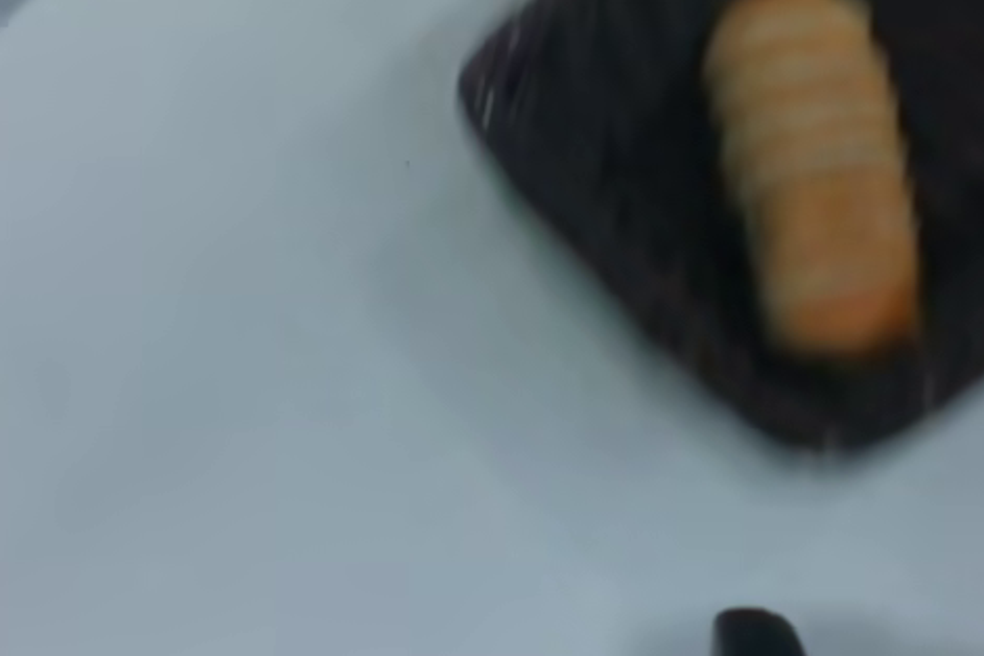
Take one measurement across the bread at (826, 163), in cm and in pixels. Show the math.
Actual size ≈ 6.2 cm
Edges: (729, 183), (903, 149)
Size in the image = √((903 − 729)² + (183 − 149)²) = 177 px
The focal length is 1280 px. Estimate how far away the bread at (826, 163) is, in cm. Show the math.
Distance = focal length × actual size ÷ size in the image = 1280 × 6.2 ÷ 177 = 44.8 cm
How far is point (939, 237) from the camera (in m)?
0.482
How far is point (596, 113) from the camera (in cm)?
50.1
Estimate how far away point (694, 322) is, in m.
0.457
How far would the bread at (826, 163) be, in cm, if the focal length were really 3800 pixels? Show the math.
Distance = focal length × actual size ÷ size in the image = 3800 × 6.2 ÷ 177 = 133.1 cm
